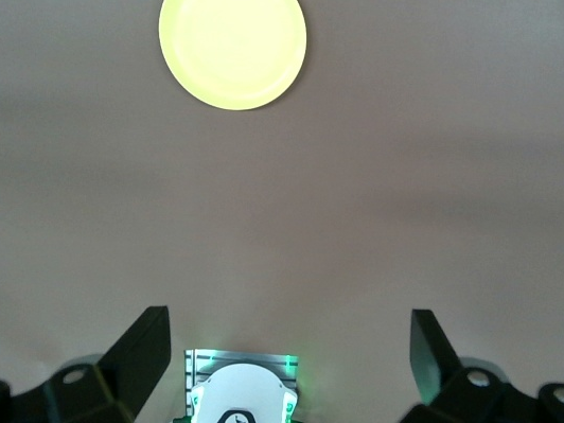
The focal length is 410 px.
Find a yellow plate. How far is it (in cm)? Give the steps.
Pixel: (232, 35)
Opposite edges: (159, 33), (305, 33)
Size in the image = 305 − 159 = 146 px
Physical size ≈ 18.5 cm
Distance = focal length × physical size ÷ size in the image = 410 × 18.5 ÷ 146 = 52.0 cm
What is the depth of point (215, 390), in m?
0.671
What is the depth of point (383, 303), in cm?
68.2
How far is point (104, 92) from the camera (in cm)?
55.3
